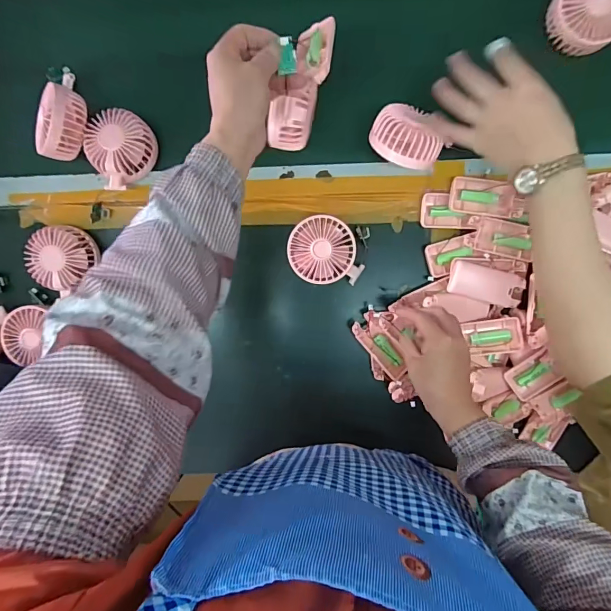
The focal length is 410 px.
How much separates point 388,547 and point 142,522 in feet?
0.456

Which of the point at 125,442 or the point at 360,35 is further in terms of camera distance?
the point at 360,35

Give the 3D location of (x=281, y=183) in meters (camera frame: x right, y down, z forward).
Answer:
(-0.032, -0.164, 0.553)

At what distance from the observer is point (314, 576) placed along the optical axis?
18.8 cm

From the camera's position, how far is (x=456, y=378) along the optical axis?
431mm

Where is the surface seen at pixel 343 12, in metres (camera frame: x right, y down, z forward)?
(0.050, -0.387, 0.550)

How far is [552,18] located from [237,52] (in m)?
0.412

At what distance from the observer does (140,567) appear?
0.645ft

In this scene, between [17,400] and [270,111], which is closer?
[17,400]

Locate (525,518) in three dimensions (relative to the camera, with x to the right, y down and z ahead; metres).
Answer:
(0.182, 0.176, 0.337)

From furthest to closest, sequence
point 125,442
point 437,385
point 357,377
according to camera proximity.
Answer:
point 357,377 > point 437,385 > point 125,442

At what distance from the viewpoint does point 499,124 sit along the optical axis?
1.404ft

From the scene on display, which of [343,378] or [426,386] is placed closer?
[426,386]

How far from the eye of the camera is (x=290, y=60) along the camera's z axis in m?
0.400

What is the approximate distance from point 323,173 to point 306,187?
0.098ft

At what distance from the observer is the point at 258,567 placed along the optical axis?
0.198 m

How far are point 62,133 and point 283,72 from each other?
1.000 ft

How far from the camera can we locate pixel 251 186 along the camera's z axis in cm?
54.4

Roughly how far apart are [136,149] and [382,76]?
1.120 feet

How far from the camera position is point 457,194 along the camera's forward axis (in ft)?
1.767

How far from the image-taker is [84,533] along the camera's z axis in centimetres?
19.4

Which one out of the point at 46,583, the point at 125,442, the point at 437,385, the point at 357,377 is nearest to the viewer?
the point at 46,583

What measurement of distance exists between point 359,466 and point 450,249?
1.093 feet
